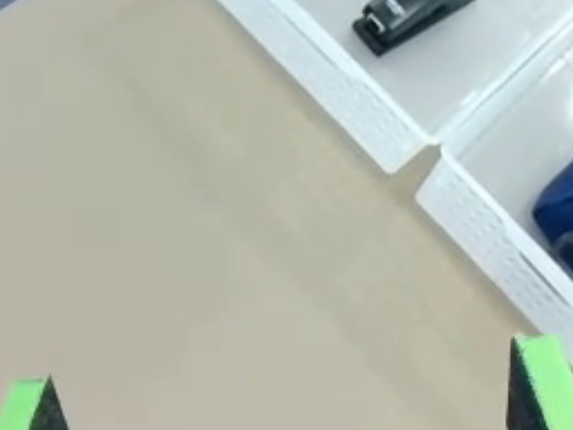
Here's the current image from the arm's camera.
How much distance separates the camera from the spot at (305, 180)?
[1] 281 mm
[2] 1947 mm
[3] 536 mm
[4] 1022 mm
[3]
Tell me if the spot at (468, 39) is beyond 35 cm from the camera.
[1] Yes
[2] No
[1]
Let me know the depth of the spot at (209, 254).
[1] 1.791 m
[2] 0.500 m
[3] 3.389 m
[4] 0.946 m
[2]
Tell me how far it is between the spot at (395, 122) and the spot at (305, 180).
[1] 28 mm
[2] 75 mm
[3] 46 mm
[2]
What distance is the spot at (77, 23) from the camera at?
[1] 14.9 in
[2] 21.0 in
[2]
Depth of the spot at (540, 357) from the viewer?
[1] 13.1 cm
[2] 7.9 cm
[1]
